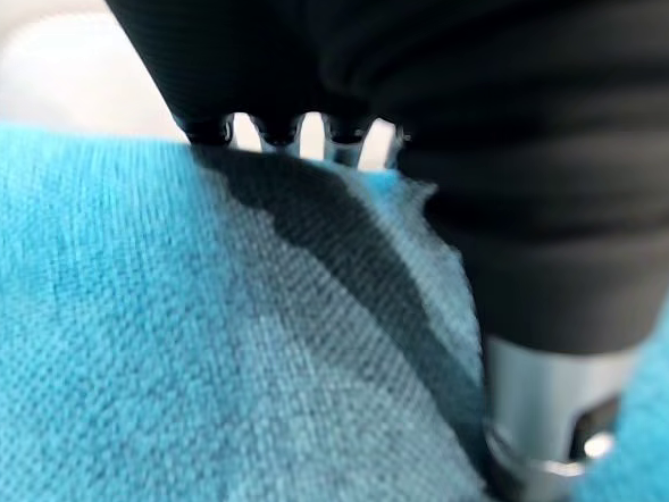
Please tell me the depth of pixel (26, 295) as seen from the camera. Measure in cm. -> 9.6 cm.
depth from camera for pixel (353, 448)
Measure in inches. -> 3.3 in.
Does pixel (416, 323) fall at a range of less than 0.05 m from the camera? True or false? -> False.
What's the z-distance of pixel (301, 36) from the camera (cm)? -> 7.0 cm.
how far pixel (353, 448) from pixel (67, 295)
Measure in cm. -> 8.6 cm.
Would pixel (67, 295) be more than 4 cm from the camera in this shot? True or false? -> True.
